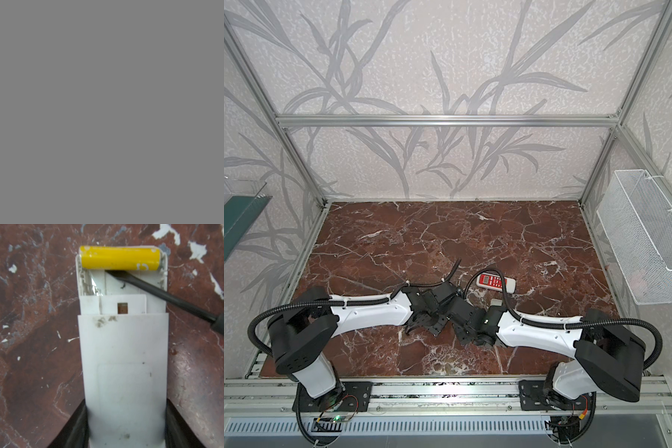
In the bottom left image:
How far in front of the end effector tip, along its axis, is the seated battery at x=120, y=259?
About 13mm.
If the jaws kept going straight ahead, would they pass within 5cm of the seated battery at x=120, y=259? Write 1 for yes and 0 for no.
0
